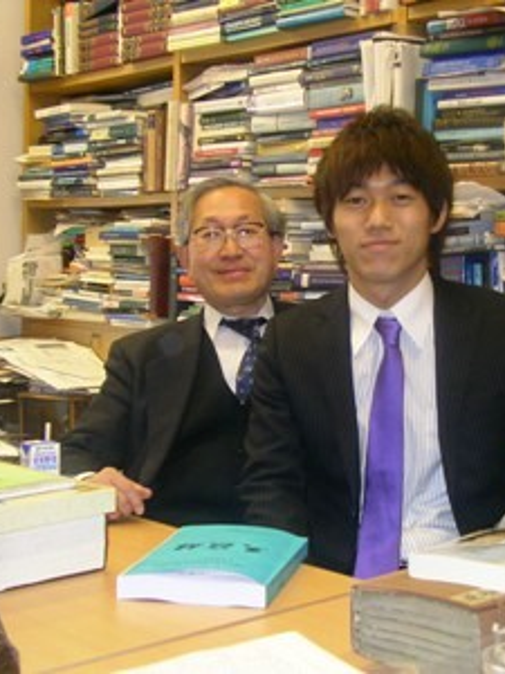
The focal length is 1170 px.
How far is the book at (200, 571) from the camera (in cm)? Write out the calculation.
Endpoints: (130, 565), (292, 575)
True size ≈ 21.3 cm
Size in the image = √((292 − 130)² + (575 − 565)²) = 162 px
Distance from the camera = focal length × true size ÷ size in the image = 1170 × 21.3 ÷ 162 = 153.8 cm
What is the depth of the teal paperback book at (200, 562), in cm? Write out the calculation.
Endpoints: (130, 565), (292, 575)
True size ≈ 21.3 cm
Size in the image = √((292 − 130)² + (575 − 565)²) = 162 px
Distance from the camera = focal length × true size ÷ size in the image = 1170 × 21.3 ÷ 162 = 153.8 cm
